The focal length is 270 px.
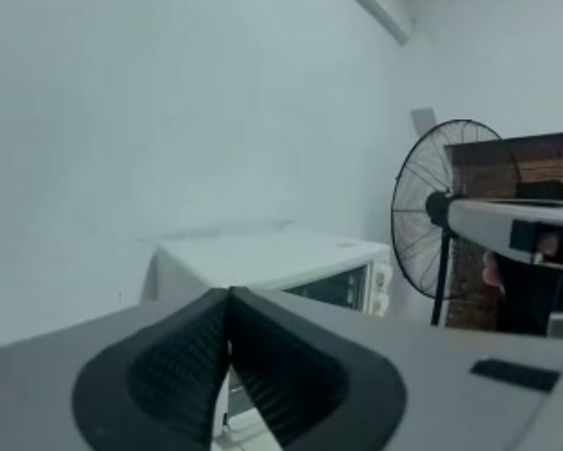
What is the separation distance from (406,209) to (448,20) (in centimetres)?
139.9

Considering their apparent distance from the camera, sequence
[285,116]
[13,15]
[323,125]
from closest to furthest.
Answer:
[13,15] → [285,116] → [323,125]

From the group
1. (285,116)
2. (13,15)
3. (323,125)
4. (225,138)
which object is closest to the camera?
(13,15)

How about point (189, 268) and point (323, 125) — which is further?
point (323, 125)

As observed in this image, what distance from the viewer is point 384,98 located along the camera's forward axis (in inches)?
51.11

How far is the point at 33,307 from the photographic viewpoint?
0.370 meters

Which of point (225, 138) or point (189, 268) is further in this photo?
point (225, 138)

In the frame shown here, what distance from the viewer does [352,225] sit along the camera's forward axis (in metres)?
1.116

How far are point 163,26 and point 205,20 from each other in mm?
121

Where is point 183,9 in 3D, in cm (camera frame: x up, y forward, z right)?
(48.8, 46.5, -20.9)

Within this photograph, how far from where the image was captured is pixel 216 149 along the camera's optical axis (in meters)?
0.600

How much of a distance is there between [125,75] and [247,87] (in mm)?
322

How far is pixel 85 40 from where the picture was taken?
337 mm

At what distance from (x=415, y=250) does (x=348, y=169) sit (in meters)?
0.467

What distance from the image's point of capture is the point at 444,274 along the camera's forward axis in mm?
1279

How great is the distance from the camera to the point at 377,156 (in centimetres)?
124.5

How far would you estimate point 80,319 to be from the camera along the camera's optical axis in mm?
439

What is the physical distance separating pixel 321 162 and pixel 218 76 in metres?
0.467

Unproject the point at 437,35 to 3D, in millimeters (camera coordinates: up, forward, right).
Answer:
(1165, 1472, 1112)

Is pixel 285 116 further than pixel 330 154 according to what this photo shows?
No

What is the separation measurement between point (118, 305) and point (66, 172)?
279 mm

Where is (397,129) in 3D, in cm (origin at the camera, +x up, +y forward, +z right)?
(49.5, 143.6, 65.6)

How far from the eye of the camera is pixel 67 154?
0.370m
